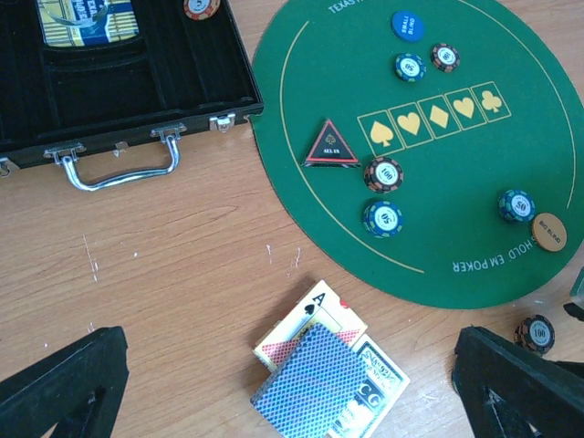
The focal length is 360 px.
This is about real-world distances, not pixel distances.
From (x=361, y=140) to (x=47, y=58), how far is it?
0.339 meters

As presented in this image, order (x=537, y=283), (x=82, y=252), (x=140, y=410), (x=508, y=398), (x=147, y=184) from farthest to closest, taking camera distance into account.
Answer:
(x=537, y=283)
(x=147, y=184)
(x=82, y=252)
(x=140, y=410)
(x=508, y=398)

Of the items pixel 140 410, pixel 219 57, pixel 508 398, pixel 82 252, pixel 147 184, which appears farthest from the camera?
pixel 219 57

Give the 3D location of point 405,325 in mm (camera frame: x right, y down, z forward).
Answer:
(124, 111, 378)

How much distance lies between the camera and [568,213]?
46.1 centimetres

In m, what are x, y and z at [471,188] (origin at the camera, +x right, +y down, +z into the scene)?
(0.226, -0.040, 0.439)

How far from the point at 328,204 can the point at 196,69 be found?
0.203 metres

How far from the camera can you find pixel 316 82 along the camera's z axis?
431 mm

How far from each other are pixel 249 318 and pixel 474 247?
274 millimetres

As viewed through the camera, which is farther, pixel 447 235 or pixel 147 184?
pixel 447 235

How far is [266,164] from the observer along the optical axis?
391mm

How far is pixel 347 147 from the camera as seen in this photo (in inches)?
15.96

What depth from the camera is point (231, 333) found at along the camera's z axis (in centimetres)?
34.0

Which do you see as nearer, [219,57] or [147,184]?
[147,184]

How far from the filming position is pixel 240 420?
0.322 m

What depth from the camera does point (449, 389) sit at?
0.370 m

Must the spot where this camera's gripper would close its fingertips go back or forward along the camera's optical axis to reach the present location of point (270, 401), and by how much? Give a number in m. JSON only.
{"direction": "forward", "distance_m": 0.202}

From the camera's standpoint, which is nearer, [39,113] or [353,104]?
[39,113]

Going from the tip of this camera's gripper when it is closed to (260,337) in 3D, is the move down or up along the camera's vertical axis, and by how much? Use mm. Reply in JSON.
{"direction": "down", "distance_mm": 78}

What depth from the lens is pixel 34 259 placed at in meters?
0.321

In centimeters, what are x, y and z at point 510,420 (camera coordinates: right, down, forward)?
(4.9, 4.4, 7.8)

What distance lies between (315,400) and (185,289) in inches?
6.08

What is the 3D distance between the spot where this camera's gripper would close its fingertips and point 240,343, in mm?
262

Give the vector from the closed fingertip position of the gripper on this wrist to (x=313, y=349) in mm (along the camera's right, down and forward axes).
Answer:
(21, 79, 219)

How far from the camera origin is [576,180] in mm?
478

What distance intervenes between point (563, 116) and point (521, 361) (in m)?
0.584

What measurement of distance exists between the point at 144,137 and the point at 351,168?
22.4 centimetres
